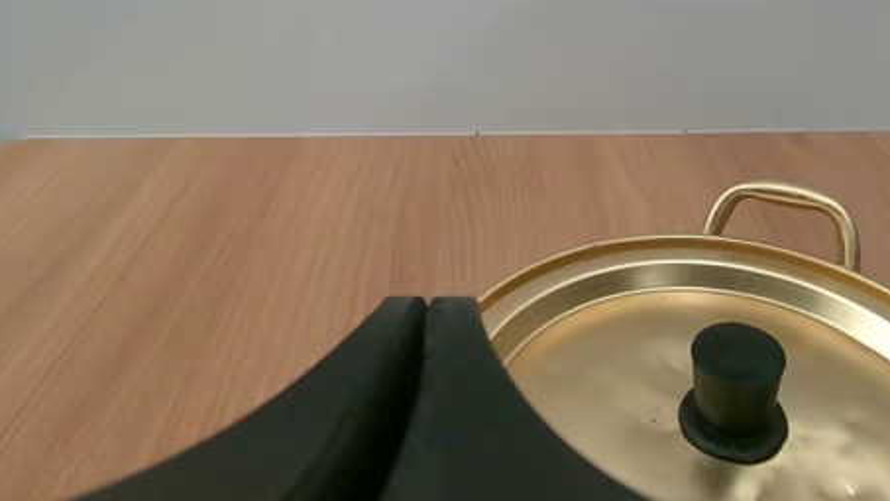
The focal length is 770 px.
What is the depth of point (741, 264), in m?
0.260
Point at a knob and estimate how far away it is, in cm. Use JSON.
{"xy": [731, 419], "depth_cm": 18.3}
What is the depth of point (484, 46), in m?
0.477
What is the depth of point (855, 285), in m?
0.249
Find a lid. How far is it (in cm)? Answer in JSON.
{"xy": [849, 458], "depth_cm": 18.9}
